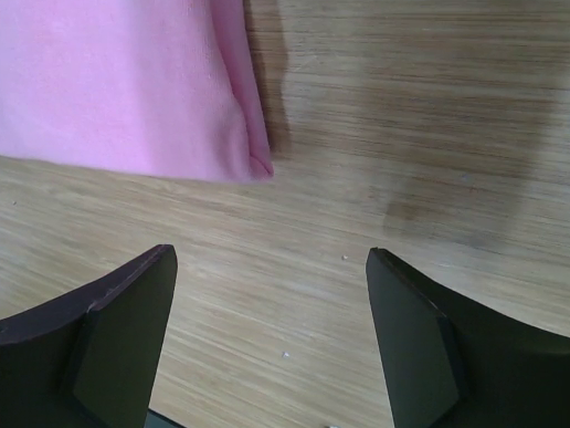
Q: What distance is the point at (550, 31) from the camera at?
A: Close to 10.3 centimeters.
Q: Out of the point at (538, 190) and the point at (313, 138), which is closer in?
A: The point at (538, 190), I think.
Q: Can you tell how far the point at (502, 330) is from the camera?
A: Roughly 7.7 centimeters.
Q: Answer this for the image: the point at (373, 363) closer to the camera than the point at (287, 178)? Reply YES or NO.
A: NO
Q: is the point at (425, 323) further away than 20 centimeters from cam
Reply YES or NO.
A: NO
